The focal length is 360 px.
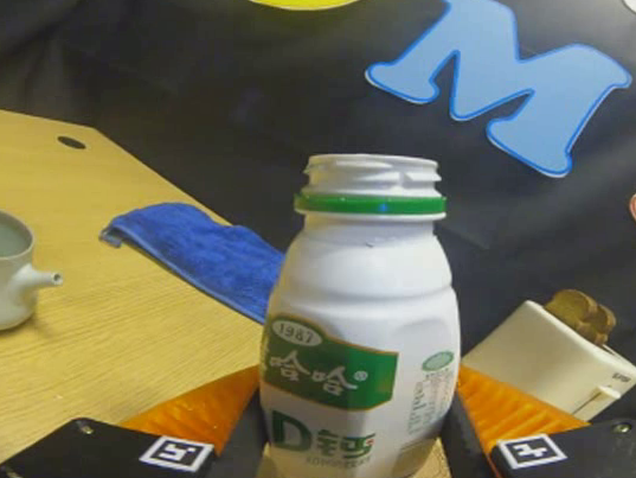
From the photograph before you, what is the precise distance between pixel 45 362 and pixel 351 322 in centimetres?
20.0

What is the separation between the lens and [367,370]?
0.084 m

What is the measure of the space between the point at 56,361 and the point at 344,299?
199mm

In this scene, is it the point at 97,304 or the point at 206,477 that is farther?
the point at 97,304

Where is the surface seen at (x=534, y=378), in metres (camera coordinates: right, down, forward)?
(0.241, 0.176, 0.313)

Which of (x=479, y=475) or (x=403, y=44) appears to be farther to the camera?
(x=403, y=44)

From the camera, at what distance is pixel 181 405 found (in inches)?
4.00

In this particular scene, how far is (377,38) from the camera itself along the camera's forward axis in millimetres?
476

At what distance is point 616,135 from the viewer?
0.417m

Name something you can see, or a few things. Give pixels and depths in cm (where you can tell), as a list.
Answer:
- water bottle (361,339)
- tabletop (44,363): 15.3 cm

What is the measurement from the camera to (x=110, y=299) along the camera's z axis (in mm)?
256

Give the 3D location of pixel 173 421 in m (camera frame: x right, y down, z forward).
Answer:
(-0.046, 0.064, 0.090)

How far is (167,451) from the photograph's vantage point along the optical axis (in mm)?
67

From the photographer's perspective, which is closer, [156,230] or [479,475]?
[479,475]

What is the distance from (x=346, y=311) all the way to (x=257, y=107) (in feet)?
1.735

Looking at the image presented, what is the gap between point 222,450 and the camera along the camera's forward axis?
0.256 feet

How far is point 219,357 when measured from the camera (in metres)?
0.274

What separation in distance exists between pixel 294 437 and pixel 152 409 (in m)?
0.048
